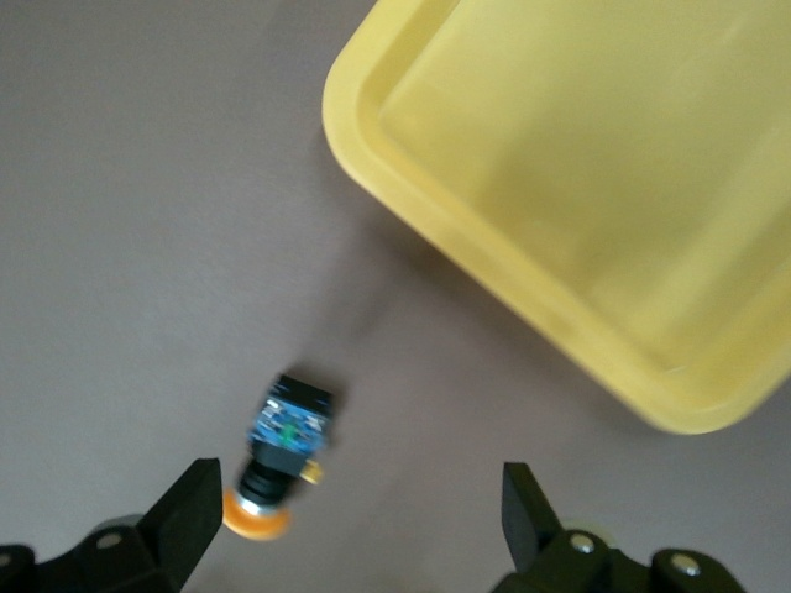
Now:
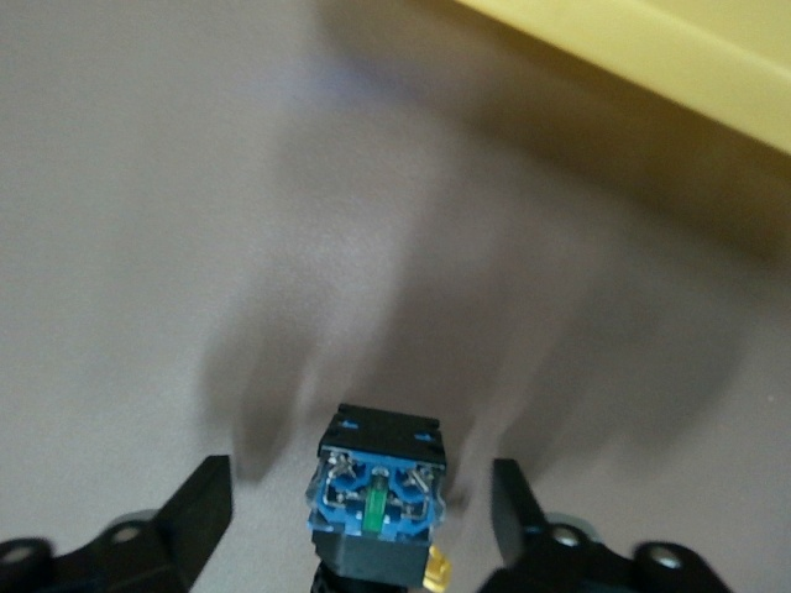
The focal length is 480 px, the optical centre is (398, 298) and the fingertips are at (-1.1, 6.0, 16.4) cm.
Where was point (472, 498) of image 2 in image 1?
[344, 442]
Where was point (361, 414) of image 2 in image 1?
[291, 383]
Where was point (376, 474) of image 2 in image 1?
[292, 416]
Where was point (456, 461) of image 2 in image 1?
[338, 420]
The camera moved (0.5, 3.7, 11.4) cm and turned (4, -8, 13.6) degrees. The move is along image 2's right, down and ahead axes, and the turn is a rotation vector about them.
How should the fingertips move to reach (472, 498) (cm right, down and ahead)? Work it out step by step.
In image 1: (344, 442)
Lens distortion: small
Without the rotation = (344, 442) rotated by (-4, 8, -13.6) degrees = (450, 480)
Disparity in x = 450 - 472 = -22 px
Pixels from centre = 450 - 398 = 52 px
Depth = (focal length × move right - pixels from centre × move ahead) / disparity = (480 × 0.5 - 52 × 11.4) / (-22) = (240 - 592.8) / (-22) = -352.8 / (-22) = 16.0 cm
Right of the camera = (x - centre x) × depth / focal length = (472 - 398) × 16.0 / 480 = 2.5 cm
Down from the camera = (y - centre y) × depth / focal length = (498 - 298) × 16.0 / 480 = 6.7 cm
From the fingertips = (right, down, depth) - fingertips = (2.5, 6.7, 16.0) - (-1.1, 6.0, 16.4) = (3.6, 0.7, -0.4) cm
Between the fingers? maybe
